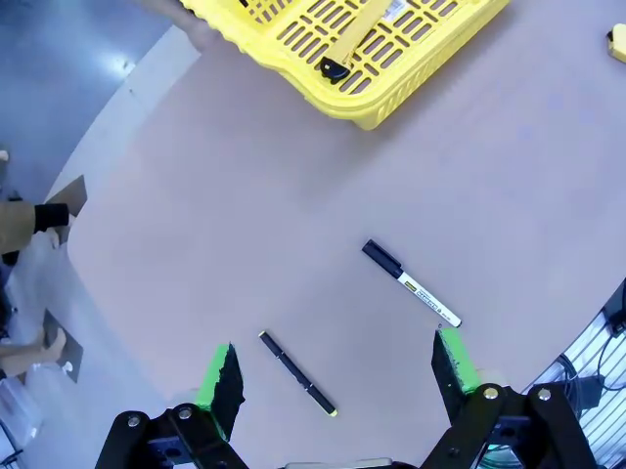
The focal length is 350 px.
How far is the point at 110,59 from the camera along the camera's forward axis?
1517 millimetres

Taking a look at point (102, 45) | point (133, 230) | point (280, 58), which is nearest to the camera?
point (280, 58)

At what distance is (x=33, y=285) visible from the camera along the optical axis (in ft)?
5.516

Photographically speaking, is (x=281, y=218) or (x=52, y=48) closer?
(x=281, y=218)

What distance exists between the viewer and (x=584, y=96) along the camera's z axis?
32.0cm

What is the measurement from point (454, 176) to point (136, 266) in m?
0.425

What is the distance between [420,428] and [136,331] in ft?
1.337

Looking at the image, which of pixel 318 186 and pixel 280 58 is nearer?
pixel 280 58

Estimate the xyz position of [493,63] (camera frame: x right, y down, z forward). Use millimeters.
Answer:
(216, -208, 345)

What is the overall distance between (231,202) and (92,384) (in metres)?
1.819

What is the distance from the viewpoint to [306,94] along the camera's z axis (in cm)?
20.6

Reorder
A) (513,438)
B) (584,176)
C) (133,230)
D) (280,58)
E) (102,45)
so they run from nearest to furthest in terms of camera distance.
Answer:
(513,438) → (280,58) → (584,176) → (133,230) → (102,45)

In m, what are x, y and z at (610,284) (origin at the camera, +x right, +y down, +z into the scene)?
(0.368, 0.057, 0.321)

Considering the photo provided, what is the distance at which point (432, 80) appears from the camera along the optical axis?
14.26 inches

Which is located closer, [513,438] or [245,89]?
[513,438]

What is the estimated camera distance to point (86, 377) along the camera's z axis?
5.216ft

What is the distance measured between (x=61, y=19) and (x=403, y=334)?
273.9 cm

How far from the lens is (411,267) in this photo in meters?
0.376

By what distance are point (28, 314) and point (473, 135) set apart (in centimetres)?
246.7

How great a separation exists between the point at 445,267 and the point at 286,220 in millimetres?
187

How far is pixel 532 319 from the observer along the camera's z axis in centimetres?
34.7

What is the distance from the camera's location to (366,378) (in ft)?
1.280

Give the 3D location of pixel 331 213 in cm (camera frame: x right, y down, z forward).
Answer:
(2.2, -2.8, 39.3)
